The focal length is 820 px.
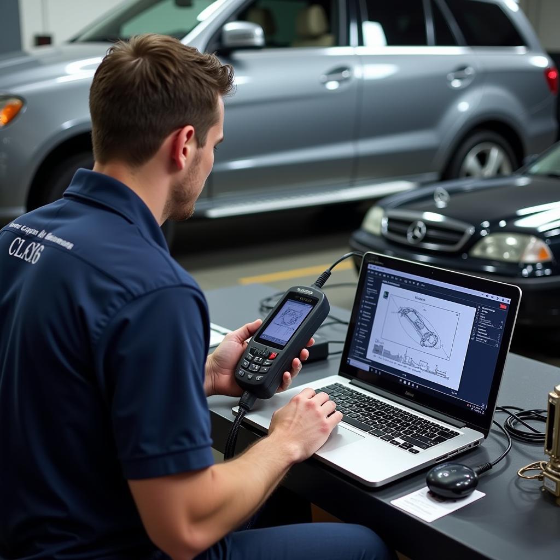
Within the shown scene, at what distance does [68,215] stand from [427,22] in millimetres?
5312

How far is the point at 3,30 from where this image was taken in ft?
26.0

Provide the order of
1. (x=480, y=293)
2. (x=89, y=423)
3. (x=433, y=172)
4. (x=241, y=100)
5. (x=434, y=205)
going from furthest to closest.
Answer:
(x=433, y=172)
(x=241, y=100)
(x=434, y=205)
(x=480, y=293)
(x=89, y=423)

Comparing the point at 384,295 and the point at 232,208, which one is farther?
the point at 232,208

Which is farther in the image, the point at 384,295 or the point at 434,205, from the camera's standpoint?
the point at 434,205

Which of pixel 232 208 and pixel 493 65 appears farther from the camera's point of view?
pixel 493 65

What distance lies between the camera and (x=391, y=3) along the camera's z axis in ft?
19.5

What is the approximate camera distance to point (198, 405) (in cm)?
122

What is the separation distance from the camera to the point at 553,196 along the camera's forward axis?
13.2ft

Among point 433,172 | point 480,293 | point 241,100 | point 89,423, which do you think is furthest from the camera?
point 433,172

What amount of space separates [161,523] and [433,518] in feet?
1.48

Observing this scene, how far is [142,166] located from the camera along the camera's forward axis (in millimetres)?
1369

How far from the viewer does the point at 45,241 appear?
1326 millimetres

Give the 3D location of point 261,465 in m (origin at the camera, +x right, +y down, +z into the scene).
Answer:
(-0.03, 0.31, 1.39)

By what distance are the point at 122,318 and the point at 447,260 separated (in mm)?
2901

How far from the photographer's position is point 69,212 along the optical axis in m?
1.38

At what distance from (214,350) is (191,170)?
31.8 inches

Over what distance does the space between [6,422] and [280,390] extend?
650 millimetres

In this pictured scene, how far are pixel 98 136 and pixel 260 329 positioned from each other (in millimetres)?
616

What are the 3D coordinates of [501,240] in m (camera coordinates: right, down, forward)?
(1.02, -0.18, 3.77)

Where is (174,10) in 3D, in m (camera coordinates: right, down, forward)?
(-0.71, -1.81, 5.53)

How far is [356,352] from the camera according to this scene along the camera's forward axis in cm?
187

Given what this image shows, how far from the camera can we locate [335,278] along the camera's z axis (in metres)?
5.34
